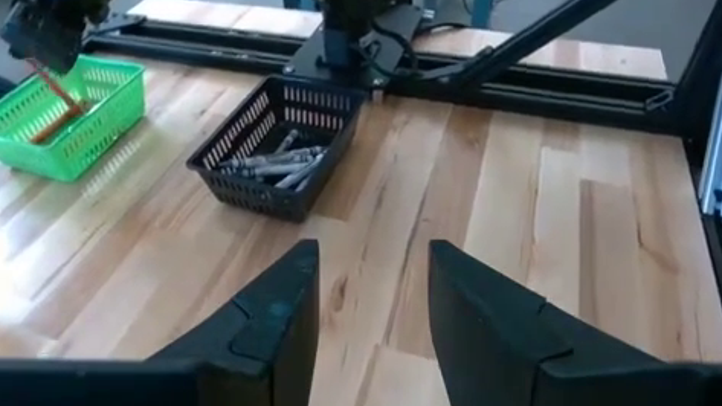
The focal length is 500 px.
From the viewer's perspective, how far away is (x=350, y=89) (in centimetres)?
48.6

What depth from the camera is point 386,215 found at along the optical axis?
437mm

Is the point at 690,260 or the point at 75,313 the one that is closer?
the point at 75,313

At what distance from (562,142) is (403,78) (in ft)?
0.59

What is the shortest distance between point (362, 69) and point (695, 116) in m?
0.33

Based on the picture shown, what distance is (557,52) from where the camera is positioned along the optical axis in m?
0.62

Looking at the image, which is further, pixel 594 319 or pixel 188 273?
pixel 188 273

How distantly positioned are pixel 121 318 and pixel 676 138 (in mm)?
535

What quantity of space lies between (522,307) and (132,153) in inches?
20.03

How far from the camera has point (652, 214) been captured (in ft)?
1.42

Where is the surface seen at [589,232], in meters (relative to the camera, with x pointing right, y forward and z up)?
(0.188, 0.419, -0.024)

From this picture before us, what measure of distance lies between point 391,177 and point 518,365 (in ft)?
1.34

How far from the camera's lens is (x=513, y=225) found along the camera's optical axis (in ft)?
1.40

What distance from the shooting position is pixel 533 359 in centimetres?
6.3

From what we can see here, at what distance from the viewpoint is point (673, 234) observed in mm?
417

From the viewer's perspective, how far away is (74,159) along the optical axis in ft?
1.52

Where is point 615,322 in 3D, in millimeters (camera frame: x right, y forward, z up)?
(179, 361, -84)

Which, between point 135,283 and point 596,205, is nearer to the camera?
point 135,283

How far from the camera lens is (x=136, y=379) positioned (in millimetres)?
34

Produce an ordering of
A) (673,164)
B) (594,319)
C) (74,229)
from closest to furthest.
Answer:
(594,319)
(74,229)
(673,164)

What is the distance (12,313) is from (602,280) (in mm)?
453

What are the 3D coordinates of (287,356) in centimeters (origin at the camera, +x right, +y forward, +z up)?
(-0.9, 6.3, -1.9)

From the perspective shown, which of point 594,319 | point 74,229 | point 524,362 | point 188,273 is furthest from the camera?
point 74,229
